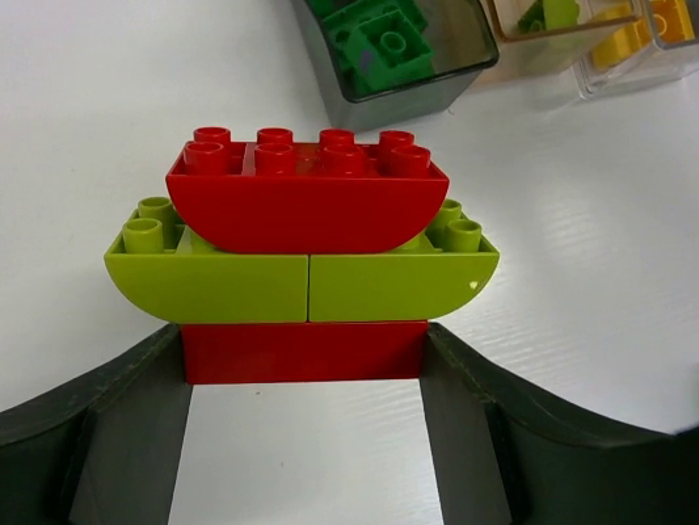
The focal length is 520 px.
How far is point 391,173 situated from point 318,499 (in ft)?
0.71

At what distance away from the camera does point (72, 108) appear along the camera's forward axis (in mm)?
281

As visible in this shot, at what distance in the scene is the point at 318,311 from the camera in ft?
0.42

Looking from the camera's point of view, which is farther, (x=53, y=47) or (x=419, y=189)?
(x=53, y=47)

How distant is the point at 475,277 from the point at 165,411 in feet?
0.27

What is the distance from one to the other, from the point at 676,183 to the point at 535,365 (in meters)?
0.15

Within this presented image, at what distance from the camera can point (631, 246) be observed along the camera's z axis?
12.57 inches

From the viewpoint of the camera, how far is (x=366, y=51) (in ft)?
0.88

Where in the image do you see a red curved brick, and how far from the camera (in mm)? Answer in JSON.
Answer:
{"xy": [306, 196], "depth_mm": 111}

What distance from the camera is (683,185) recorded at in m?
0.33

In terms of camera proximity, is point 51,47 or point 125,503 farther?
point 51,47

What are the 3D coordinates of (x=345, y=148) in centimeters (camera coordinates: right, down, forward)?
(-0.1, -2.7, 12.2)

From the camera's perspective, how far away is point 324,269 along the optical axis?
0.400 feet

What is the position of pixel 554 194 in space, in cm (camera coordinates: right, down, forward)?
(12.4, -4.1, 31.6)

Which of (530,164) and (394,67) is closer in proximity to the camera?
(394,67)

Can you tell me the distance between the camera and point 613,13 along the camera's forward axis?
0.30 m

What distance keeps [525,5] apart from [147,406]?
0.33 m

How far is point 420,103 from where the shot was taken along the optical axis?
27.8 centimetres

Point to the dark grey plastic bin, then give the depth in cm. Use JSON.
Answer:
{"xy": [425, 85], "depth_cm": 25.0}
